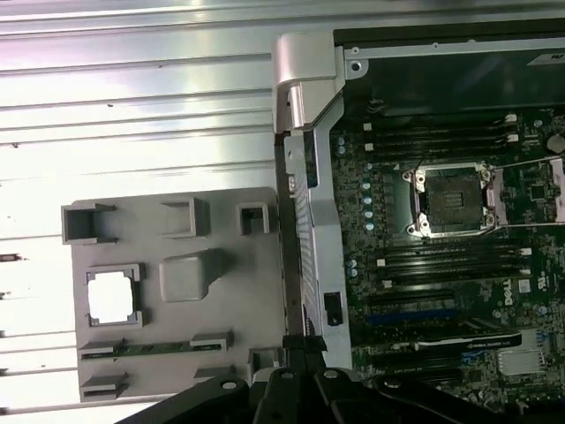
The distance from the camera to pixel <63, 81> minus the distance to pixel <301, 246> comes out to 6.3 cm.
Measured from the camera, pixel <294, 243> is 36.0 cm away.
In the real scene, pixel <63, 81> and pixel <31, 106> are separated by 4.4 cm, point to point.
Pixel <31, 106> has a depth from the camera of 37.6 cm.
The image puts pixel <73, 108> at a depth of 37.7 cm.
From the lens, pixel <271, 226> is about 37.0 cm away.
